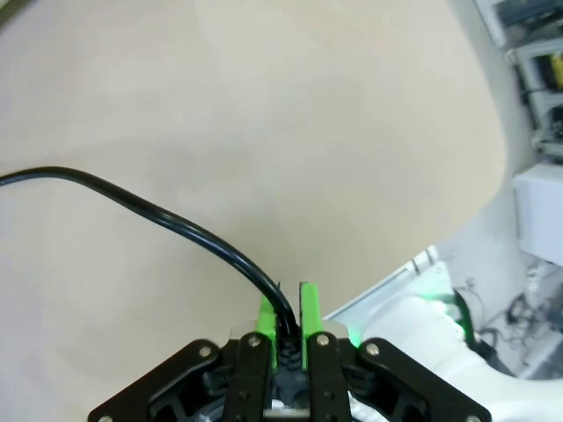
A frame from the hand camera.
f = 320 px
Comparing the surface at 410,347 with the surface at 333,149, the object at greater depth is the surface at 410,347.
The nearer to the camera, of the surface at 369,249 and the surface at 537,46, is the surface at 369,249.
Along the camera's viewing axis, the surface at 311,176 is 26 centimeters out.
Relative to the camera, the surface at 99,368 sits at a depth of 26 centimeters.
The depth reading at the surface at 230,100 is 23 centimeters.
